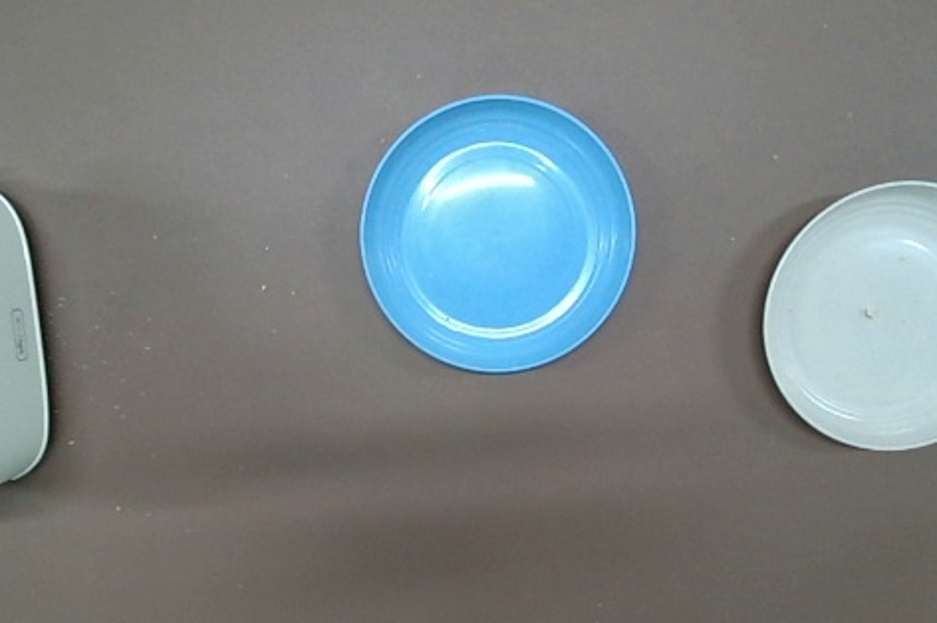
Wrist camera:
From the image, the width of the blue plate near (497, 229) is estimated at 19.6 cm.
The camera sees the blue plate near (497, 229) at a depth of 56.8 cm.
